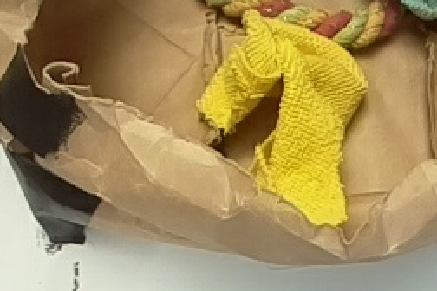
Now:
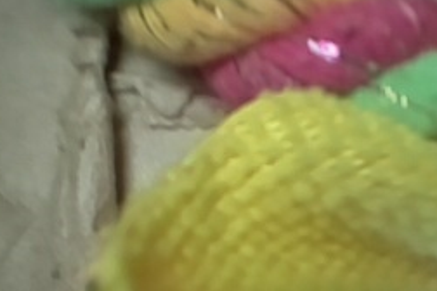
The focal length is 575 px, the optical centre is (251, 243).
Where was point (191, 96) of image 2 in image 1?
[237, 27]
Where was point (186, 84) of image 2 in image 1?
[236, 23]
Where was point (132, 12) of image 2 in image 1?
[227, 5]
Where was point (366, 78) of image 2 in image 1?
[275, 14]
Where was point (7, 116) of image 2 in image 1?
[189, 34]
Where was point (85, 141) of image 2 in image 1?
[212, 37]
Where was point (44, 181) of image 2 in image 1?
[200, 48]
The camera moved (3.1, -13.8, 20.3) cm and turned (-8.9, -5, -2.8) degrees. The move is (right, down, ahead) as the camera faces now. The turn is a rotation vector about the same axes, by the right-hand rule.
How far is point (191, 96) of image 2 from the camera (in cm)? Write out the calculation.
Match in image 1: (237, 27)
Lens distortion: small
Without the rotation = (237, 27) rotated by (8.9, 5, 2.8) degrees = (302, -82)
Disparity in y = -82 - 96 = -178 px
Pixels from centre = -82 - 243 = -325 px
Depth = (focal length * move down - pixels from centre * move ahead) / disparity = (575 * (-13.8) - (-325) * 20.3) / (-178) = (-7935 - (-6597.5)) / (-178) = -1337.5 / (-178) = 7.5 cm
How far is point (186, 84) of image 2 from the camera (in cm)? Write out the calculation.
Match in image 1: (236, 23)
Lens distortion: small
Without the rotation = (236, 23) rotated by (8.9, 5, 2.8) degrees = (301, -87)
Disparity in y = -87 - 84 = -171 px
Pixels from centre = -87 - 243 = -330 px
Depth = (focal length * move down - pixels from centre * move ahead) / disparity = (575 * (-13.8) - (-330) * 20.3) / (-171) = (-7935 - (-6699)) / (-171) = -1236 / (-171) = 7.2 cm
